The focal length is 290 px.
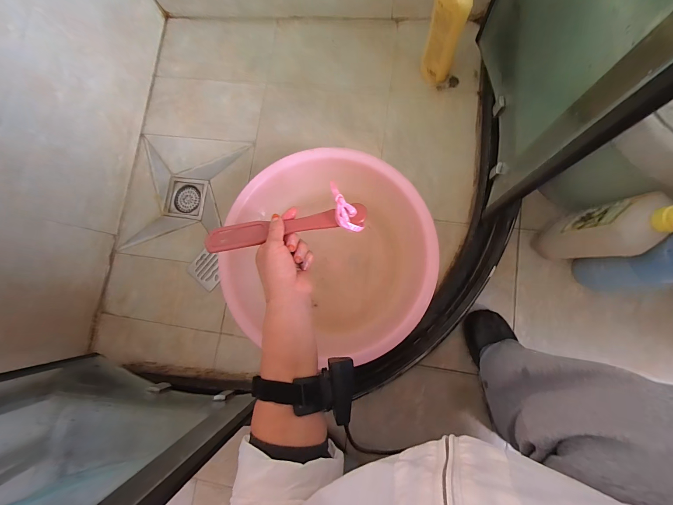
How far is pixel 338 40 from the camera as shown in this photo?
682 millimetres

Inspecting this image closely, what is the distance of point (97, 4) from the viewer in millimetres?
566

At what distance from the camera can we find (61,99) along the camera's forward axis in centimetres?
51.9

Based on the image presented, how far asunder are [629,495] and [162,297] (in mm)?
761

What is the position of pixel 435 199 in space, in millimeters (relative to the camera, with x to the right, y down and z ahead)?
(212, -114, 631)

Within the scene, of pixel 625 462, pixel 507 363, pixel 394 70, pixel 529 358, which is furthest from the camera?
pixel 394 70

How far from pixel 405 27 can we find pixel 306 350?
734mm

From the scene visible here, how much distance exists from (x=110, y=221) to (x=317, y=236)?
1.535 feet

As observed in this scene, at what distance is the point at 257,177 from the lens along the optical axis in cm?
54.1

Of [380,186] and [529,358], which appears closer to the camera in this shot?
[529,358]

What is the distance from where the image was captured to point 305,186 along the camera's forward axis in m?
0.580

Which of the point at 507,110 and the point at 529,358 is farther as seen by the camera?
the point at 507,110

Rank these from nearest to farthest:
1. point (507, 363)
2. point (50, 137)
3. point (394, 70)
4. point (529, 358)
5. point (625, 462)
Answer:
point (625, 462) → point (529, 358) → point (507, 363) → point (50, 137) → point (394, 70)

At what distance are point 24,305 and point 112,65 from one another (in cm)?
50.6

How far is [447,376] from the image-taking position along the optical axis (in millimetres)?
588

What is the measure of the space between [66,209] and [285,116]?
1.573 ft

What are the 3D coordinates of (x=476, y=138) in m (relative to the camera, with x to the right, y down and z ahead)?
(0.302, -0.247, 0.634)

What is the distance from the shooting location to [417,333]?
555mm

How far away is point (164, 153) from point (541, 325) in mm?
893

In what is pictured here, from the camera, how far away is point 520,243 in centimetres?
60.4

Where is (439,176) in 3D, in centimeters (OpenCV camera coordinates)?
(22.5, -16.7, 64.1)

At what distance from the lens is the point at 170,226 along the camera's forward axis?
0.686 meters
